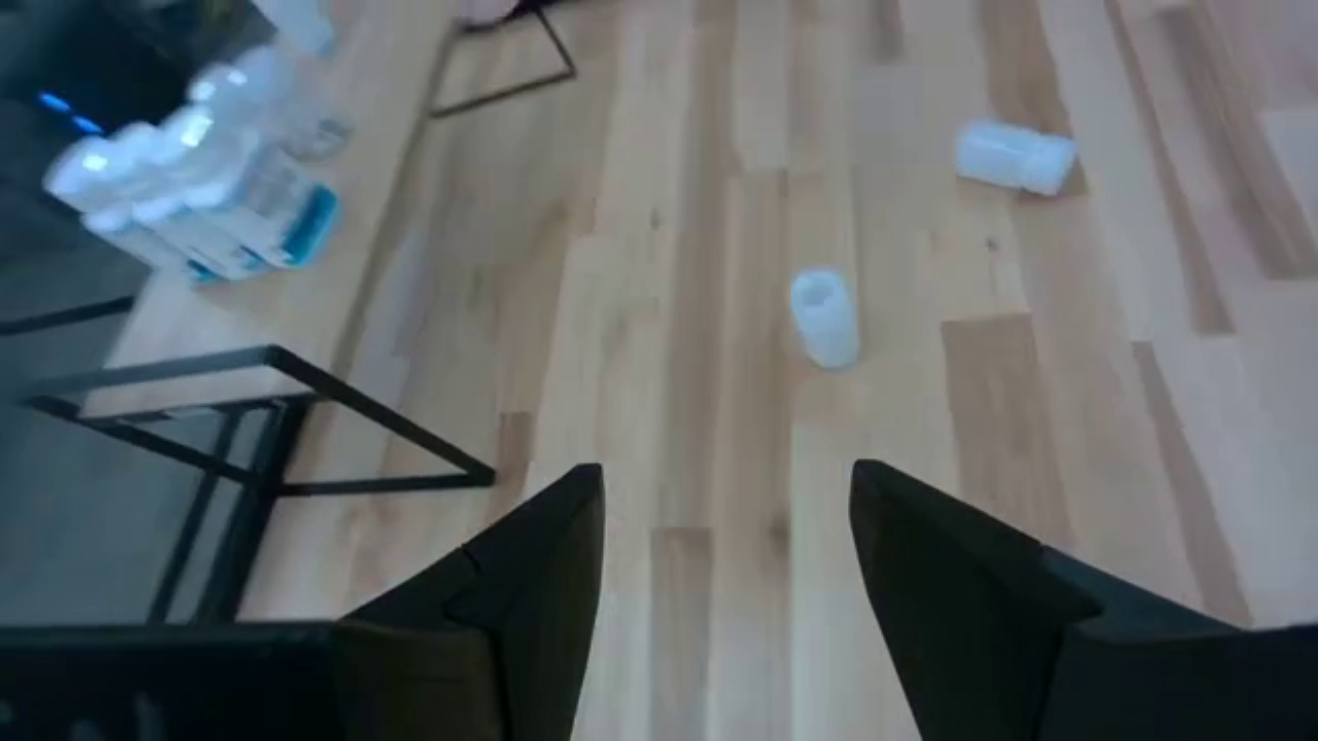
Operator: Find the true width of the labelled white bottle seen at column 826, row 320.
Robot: around 33 millimetres
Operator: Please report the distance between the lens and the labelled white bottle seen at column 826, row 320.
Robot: around 353 millimetres
